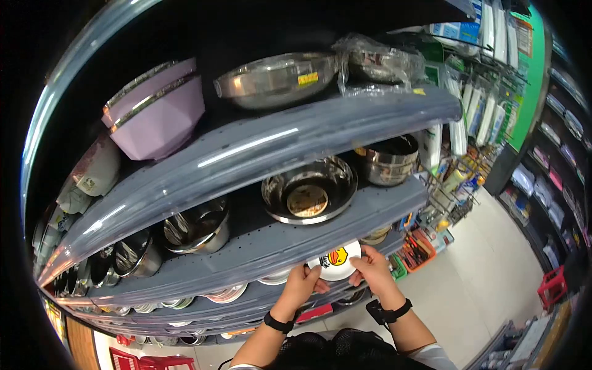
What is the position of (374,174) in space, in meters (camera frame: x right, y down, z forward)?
(0.144, -0.042, 0.414)

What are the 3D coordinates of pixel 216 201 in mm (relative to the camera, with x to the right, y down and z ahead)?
(-219, 21, 402)

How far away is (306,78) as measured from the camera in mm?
155

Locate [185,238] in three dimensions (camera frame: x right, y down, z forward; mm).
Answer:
(-308, 110, 378)

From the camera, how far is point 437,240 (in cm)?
138.7

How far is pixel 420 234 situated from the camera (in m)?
1.353

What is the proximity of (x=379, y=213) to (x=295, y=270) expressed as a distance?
216mm

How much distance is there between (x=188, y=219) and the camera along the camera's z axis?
400mm

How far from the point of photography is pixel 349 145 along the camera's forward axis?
20.3 centimetres

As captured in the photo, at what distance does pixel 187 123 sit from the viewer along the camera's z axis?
176mm

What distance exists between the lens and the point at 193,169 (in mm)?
159

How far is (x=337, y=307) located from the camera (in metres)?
1.153

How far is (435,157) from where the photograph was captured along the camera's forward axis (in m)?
0.411
